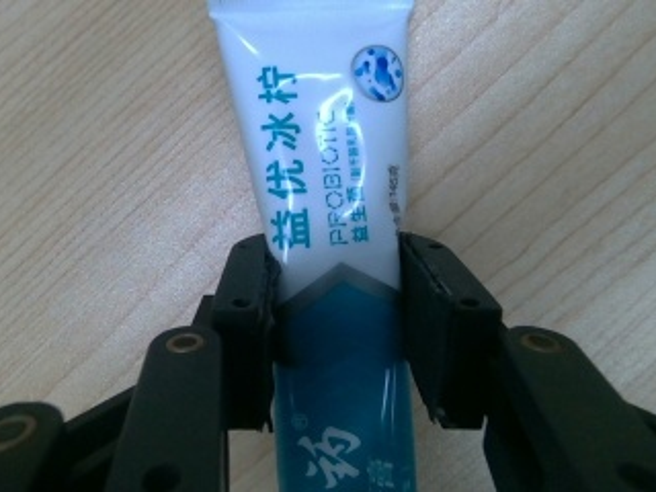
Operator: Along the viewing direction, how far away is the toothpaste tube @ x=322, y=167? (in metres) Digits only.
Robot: 0.084
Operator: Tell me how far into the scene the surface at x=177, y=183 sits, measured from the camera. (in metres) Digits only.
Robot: 0.111
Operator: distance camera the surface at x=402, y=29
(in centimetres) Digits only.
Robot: 8.7
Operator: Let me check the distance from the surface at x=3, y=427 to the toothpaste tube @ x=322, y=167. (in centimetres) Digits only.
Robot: 6.4
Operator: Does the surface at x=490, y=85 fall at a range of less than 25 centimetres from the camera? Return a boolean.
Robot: True
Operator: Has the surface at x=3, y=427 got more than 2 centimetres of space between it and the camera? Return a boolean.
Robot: True
